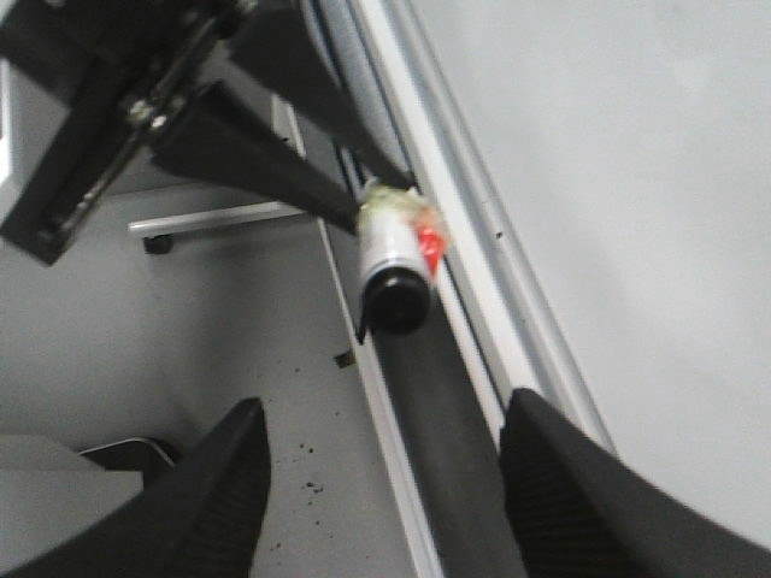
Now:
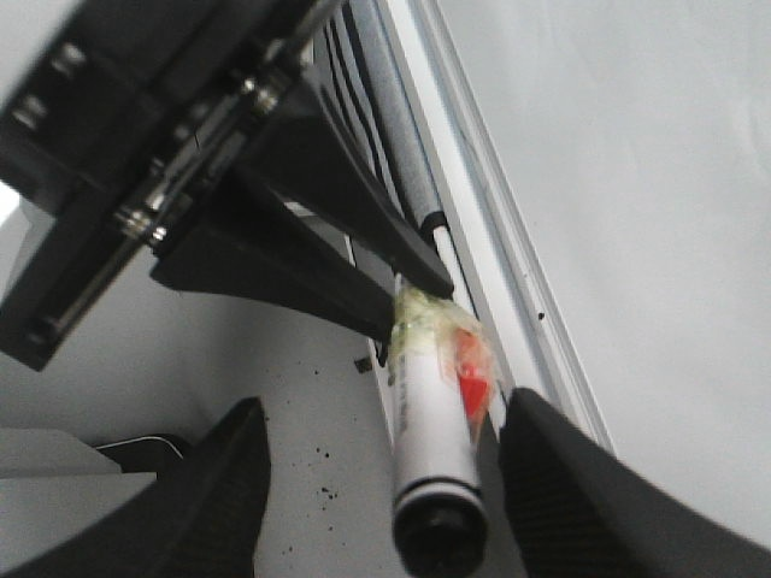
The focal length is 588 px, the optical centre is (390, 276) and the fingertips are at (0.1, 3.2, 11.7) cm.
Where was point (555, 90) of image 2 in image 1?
[499, 17]
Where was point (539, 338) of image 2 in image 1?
[498, 256]
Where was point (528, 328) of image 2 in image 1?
[487, 248]
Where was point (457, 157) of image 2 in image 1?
[411, 86]
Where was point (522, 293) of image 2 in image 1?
[482, 218]
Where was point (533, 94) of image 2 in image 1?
[480, 24]
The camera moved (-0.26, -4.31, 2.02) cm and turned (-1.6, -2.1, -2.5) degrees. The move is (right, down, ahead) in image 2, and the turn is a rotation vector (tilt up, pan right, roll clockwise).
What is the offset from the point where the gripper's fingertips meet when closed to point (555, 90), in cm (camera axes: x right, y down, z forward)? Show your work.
In image 1: (499, 17)
Lens distortion: small
With the camera's turn undone = (499, 17) rotated by (1.6, 2.1, 2.5) degrees = (535, 1)
Shift in y = 1 - 90 = -89 px
Pixels from centre = 1 - 276 = -275 px
Depth = (focal length * move down - pixels from centre * move ahead) / shift = (588 * (-4.31) - (-275) * 2.02) / (-89) = (-2534.28 - (-555.5)) / (-89) = -1978.78 / (-89) = 22.2 cm
Right of the camera = (x - centre x) * depth / focal length = (555 - 390) * 22.2 / 588 = 6.2 cm
Down from the camera = (y - centre y) * depth / focal length = (90 - 276) * 22.2 / 588 = -7.0 cm
Offset = (right, down, depth) - fingertips = (6.2, -7.0, 22.2) - (0.1, 3.2, 11.7) = (6.1, -10.2, 10.5) cm
Would the fingertips close on that exact spot? no
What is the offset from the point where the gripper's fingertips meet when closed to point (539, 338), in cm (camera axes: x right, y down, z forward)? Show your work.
In image 1: (498, 256)
Lens distortion: small
With the camera's turn undone = (498, 256) rotated by (1.6, 2.1, 2.5) degrees = (522, 245)
Shift in y = 245 - 338 = -93 px
Pixels from centre = 245 - 276 = -31 px
Depth = (focal length * move down - pixels from centre * move ahead) / shift = (588 * (-4.31) - (-31) * 2.02) / (-93) = (-2534.28 - (-62.62)) / (-93) = -2471.66 / (-93) = 26.6 cm
Right of the camera = (x - centre x) * depth / focal length = (539 - 390) * 26.6 / 588 = 6.7 cm
Down from the camera = (y - centre y) * depth / focal length = (338 - 276) * 26.6 / 588 = 2.8 cm
Offset = (right, down, depth) - fingertips = (6.7, 2.8, 26.6) - (0.1, 3.2, 11.7) = (6.6, -0.4, 14.9) cm
Would the fingertips close on that exact spot? no
